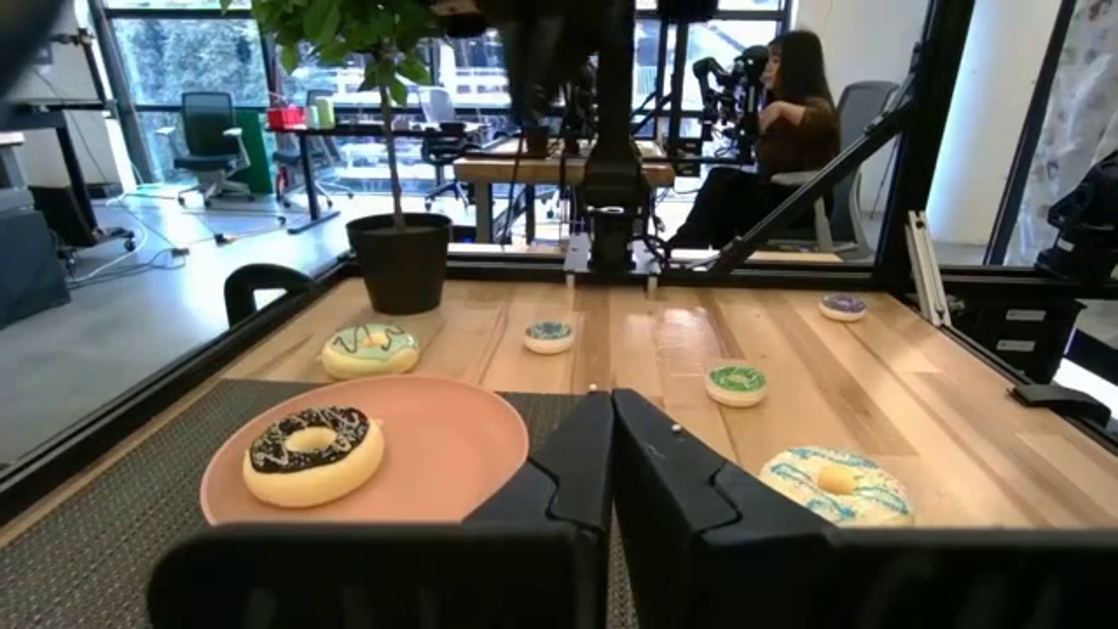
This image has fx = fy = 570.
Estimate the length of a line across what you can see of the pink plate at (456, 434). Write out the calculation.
Real size ≈ 19.4 cm
Edge pixels: (218, 450), (527, 448)
Size in the image = √((527 - 218)² + (450 - 448)²) = 309 px
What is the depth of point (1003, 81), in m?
3.191
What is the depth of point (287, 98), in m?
4.179
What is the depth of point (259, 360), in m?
0.530
